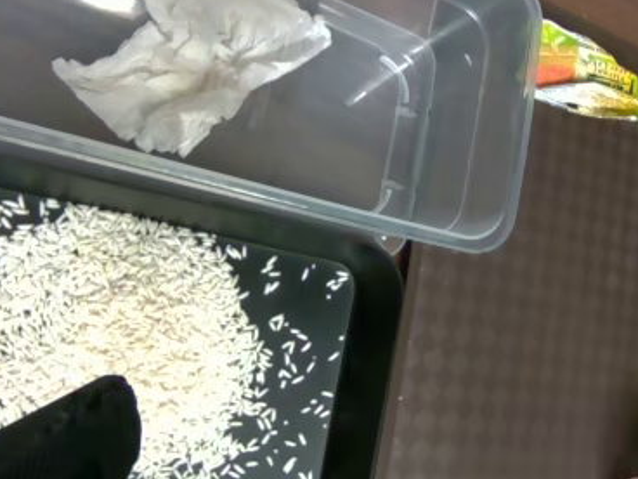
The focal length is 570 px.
Would `dist(the white tissue) < dist(the snack wrapper)` evaluate to true, with dist measured from the camera?
yes
In a Cartesian frame with y pointing up over the image, would subtracting the y of the snack wrapper from the y of the rice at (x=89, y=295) give a positive or negative number?
negative
A hand sweeping in sideways from the right side of the frame would come level with which one first, the snack wrapper or the rice?
the snack wrapper
Suppose one were moved onto the camera's line of sight to the other, both keeping their distances. Which of the rice or the snack wrapper would be blocked?
the snack wrapper
In image coordinates where y increases downward, which object has the smaller y value: the white tissue or the rice?
the white tissue
Suppose someone pokes the rice so it slides left in the picture; does it go toward the centre or away from the centre of the frame?
away from the centre
